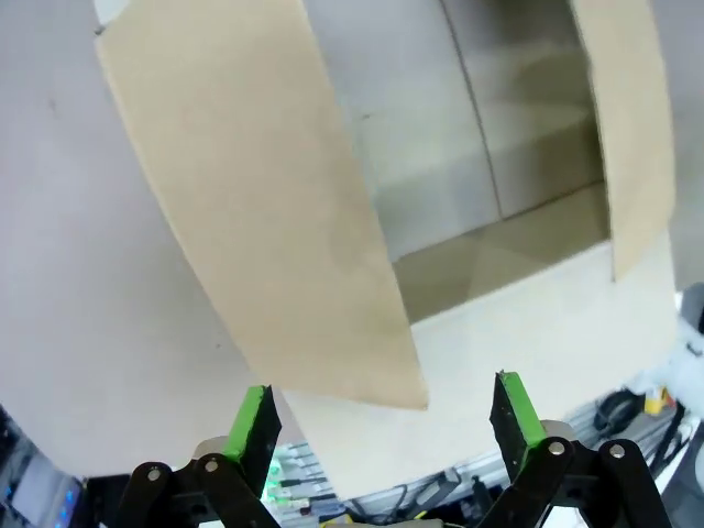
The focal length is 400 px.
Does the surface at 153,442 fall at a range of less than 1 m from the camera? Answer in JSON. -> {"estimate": true}
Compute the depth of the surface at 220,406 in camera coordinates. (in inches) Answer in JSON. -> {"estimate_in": 16.0}
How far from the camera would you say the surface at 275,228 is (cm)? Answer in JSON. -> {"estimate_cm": 17.9}
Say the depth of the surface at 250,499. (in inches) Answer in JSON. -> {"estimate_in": 3.2}
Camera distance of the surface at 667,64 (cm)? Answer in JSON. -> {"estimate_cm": 30.5}
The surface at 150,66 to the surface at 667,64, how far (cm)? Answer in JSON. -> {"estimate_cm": 49.8}
